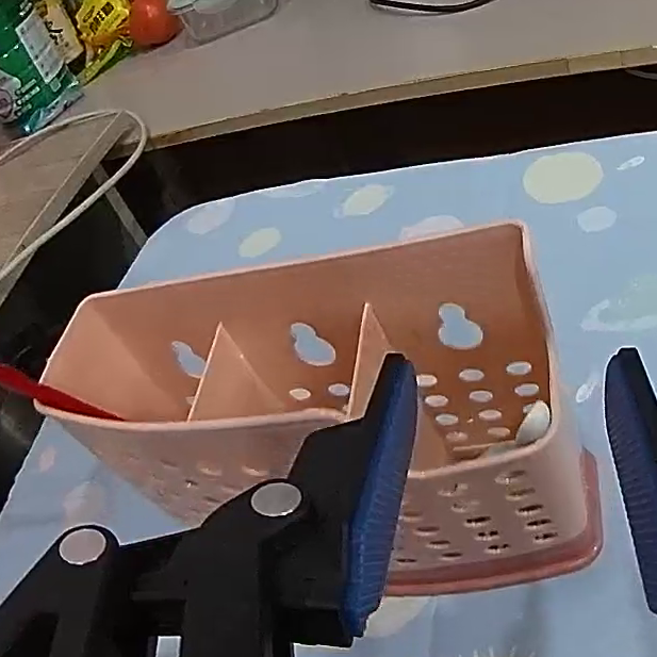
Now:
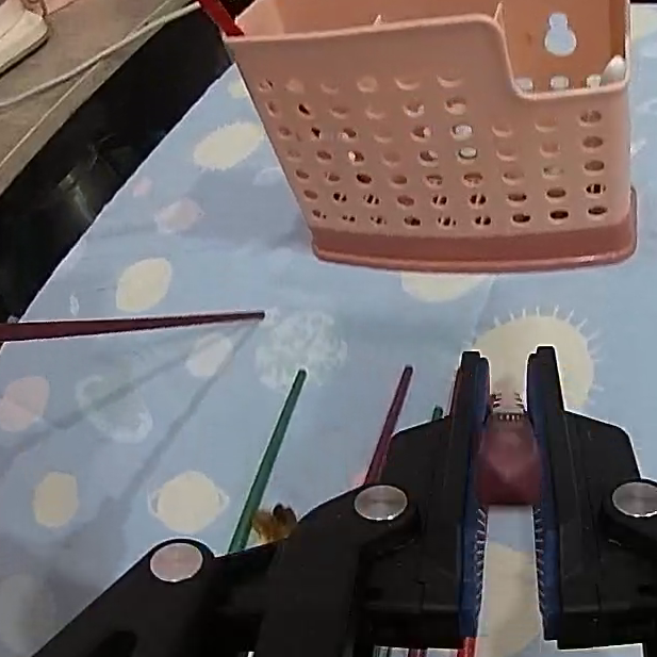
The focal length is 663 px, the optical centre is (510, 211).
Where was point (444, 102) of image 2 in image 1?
hidden
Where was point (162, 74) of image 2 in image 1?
[68, 267]
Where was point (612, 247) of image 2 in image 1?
[575, 555]
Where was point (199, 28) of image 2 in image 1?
[95, 215]
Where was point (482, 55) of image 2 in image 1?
hidden
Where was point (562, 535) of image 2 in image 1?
on the gripper
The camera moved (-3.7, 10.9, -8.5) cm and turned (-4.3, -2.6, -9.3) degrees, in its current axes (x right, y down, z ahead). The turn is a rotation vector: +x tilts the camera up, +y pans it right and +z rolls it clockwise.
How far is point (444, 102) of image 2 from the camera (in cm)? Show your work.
Same point in image 1: hidden, so can't triangulate
Depth ≈ 28.5 cm
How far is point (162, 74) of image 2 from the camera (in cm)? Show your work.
Same point in image 1: (68, 267)
Lens distortion: too large to triangulate
Depth ≈ 73.8 cm
